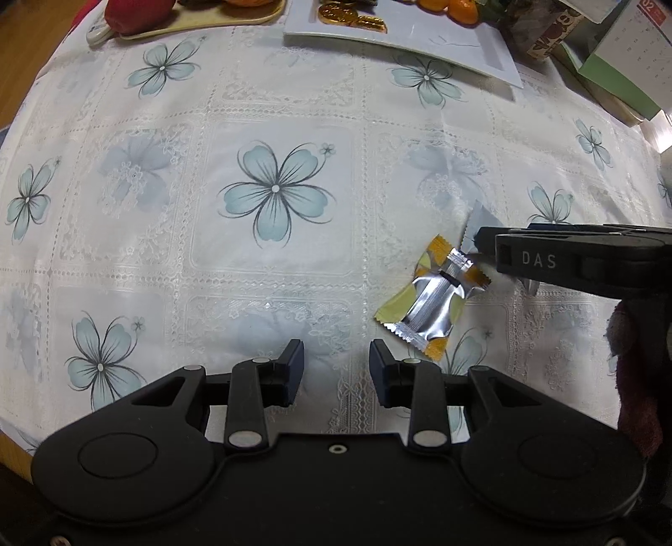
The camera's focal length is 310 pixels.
* **depth diff the spot at pixel (506, 337) - the spot at pixel (290, 466):** 0.169 m
* **which farther the spot at pixel (481, 99) vs the spot at pixel (557, 71):** The spot at pixel (557, 71)
* **the spot at pixel (376, 260) depth (from camera):** 0.216 m
* **far object the spot at pixel (235, 22) vs the spot at pixel (262, 428):** The spot at pixel (235, 22)
